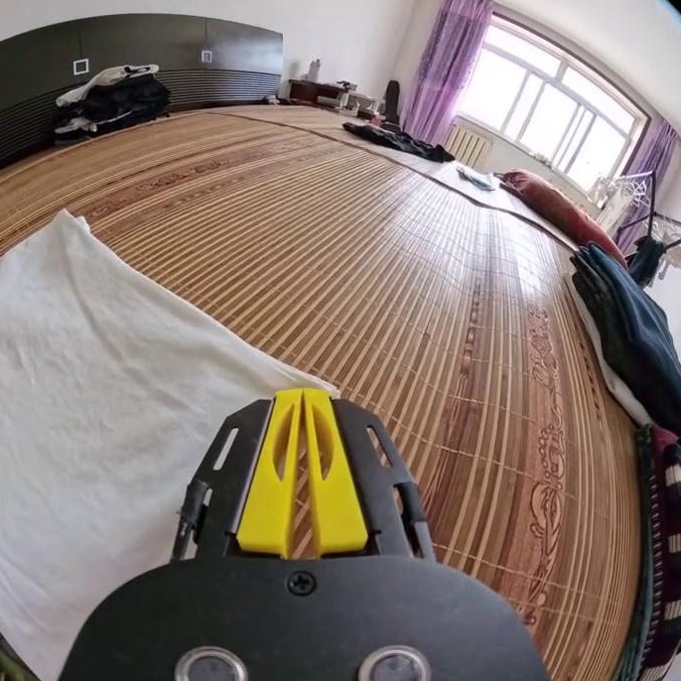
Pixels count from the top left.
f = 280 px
Depth reading at the point at (x=393, y=386)? I need it in mm.
298 millimetres

What depth does the camera see the point at (x=234, y=171) at? I need it in mm.
575 millimetres

Under 200 millimetres from the camera, the point at (x=167, y=184)? Answer yes or no.
no

Is the point at (x=507, y=382) or is the point at (x=494, y=275) the farther one from the camera?
the point at (x=494, y=275)

Please tell me the depth of the point at (x=410, y=305) as seen from the camera. I need it in mm.
400 millimetres

Find the depth of the point at (x=351, y=228). I need it in mm.
502 millimetres

